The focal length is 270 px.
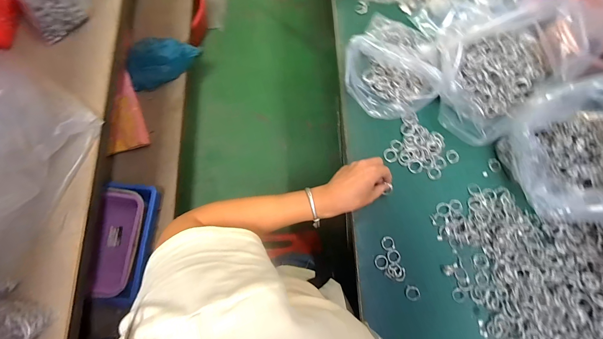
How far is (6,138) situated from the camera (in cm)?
58.7

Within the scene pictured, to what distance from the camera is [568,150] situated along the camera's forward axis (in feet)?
1.380

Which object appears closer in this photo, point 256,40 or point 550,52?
point 550,52

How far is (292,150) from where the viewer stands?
47.58 inches

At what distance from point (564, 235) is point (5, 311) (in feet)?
3.329

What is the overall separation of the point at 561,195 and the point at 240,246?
505 millimetres

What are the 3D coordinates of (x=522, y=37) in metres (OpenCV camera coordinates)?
(0.398, -0.237, 0.482)

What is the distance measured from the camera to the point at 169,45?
1.024 m

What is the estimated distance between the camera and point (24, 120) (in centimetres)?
60.9

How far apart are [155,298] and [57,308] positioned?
546 millimetres

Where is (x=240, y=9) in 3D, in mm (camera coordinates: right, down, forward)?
(-309, -817, 1368)

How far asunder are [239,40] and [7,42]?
85.9 centimetres

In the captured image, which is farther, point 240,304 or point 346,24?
point 346,24

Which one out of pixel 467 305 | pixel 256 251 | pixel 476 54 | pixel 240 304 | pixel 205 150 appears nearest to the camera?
pixel 240 304

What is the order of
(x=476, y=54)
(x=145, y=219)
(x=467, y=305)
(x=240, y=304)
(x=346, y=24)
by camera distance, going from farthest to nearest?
(x=145, y=219), (x=346, y=24), (x=476, y=54), (x=467, y=305), (x=240, y=304)

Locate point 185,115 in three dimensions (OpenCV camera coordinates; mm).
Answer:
(-532, -247, 1233)

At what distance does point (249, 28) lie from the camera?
4.445 ft

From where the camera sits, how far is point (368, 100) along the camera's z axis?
487mm

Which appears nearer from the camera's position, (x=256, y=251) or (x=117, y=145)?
(x=256, y=251)

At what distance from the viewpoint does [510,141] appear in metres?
0.446

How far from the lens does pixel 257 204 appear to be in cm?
37.6

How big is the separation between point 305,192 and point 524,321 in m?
0.384

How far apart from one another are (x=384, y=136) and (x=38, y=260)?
0.740 meters
